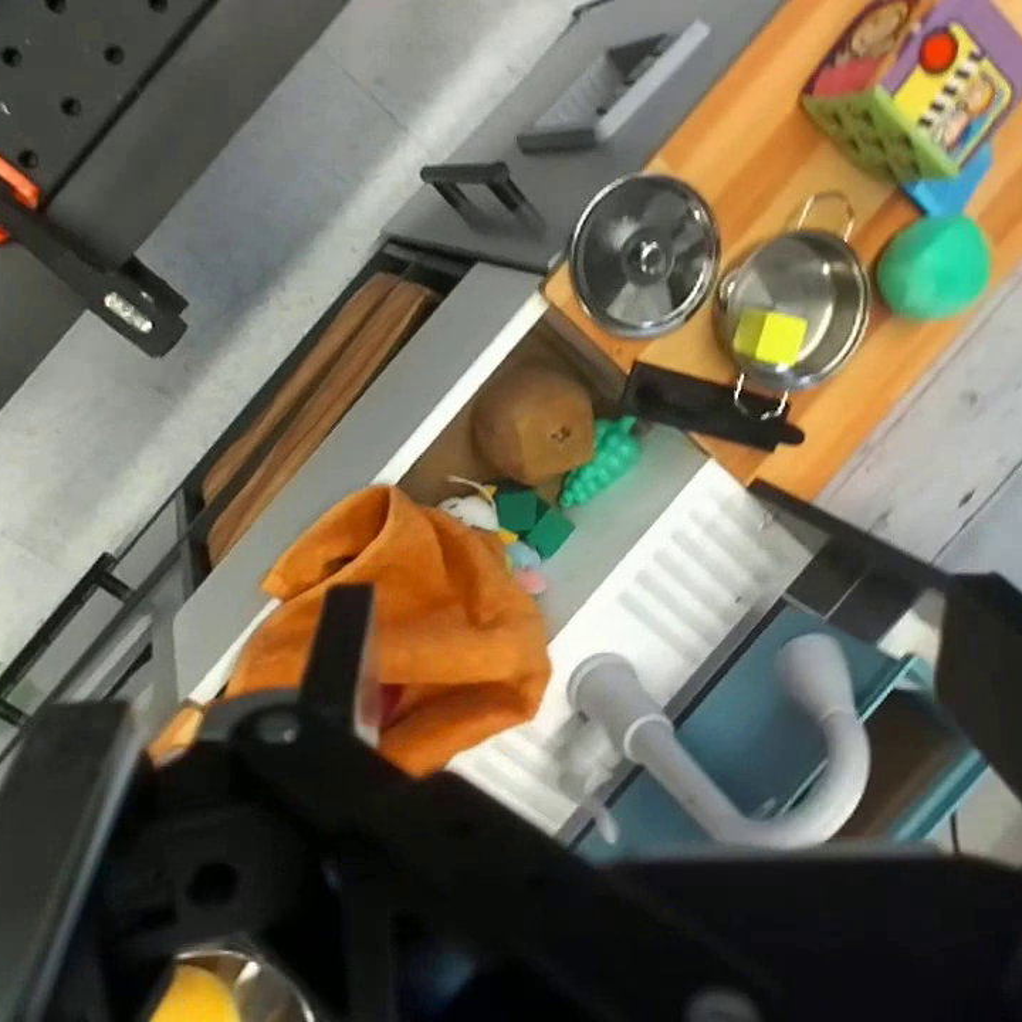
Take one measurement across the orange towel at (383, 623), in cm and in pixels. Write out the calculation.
True size ≈ 17.9 cm
Edge pixels: (269, 574), (543, 691)
Size in pixels = √((543 − 269)² + (691 − 574)²) = 298 px
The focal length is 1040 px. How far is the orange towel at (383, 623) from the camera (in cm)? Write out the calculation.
Distance from the camera = focal length × true size ÷ size in pixels = 1040 × 17.9 ÷ 298 = 62.5 cm
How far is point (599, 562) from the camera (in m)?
0.692
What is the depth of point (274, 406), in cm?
97.9
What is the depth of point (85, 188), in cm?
39.2
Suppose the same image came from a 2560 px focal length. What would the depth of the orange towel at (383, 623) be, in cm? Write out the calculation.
Distance from the camera = focal length × true size ÷ size in pixels = 2560 × 17.9 ÷ 298 = 153.8 cm
